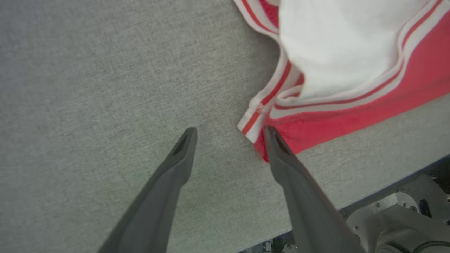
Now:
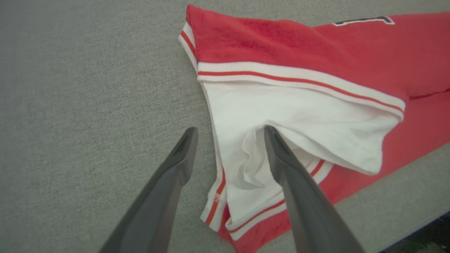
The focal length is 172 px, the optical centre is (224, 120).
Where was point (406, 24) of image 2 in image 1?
out of view
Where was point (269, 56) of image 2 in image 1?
out of view
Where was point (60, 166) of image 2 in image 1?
[67, 104]
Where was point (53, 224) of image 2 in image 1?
[76, 168]
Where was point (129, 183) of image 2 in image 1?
[157, 118]
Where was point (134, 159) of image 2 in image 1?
[159, 91]
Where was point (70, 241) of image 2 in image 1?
[100, 184]
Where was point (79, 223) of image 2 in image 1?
[106, 165]
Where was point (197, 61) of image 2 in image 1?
out of view
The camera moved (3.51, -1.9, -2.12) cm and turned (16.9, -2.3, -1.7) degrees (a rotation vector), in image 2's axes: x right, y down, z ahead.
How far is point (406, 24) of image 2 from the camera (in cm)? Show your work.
Same point in image 1: out of view, so can't triangulate
Depth by eye: about 16.8 cm
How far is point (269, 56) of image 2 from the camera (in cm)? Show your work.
Same point in image 1: out of view, so can't triangulate
Depth by eye: about 14.2 cm
